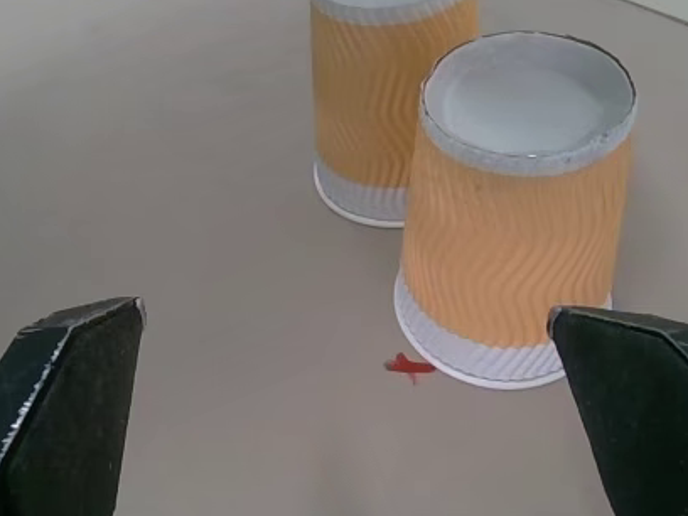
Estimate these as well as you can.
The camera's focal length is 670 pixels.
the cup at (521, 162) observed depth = 0.158m
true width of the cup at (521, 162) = 0.057m
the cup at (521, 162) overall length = 0.107m
